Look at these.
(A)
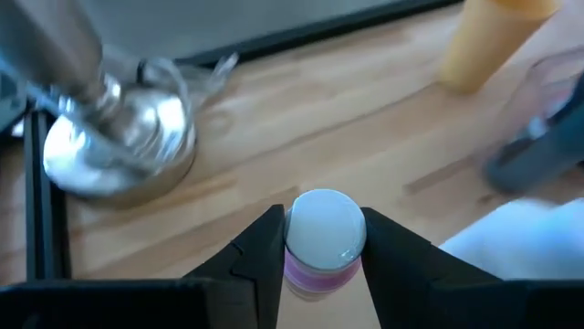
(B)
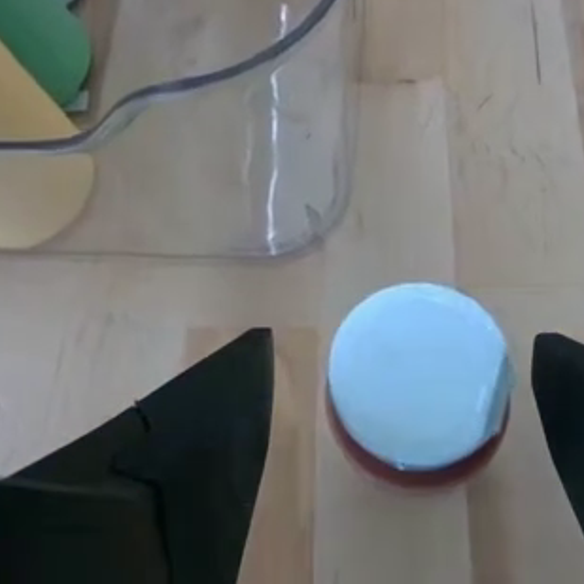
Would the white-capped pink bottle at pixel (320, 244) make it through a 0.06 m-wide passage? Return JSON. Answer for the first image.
{"value": true}
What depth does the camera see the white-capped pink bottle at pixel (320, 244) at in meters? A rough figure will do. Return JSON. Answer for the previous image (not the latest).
{"value_m": 0.09}
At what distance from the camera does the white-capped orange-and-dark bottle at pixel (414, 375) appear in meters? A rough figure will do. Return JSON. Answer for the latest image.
{"value_m": 0.09}
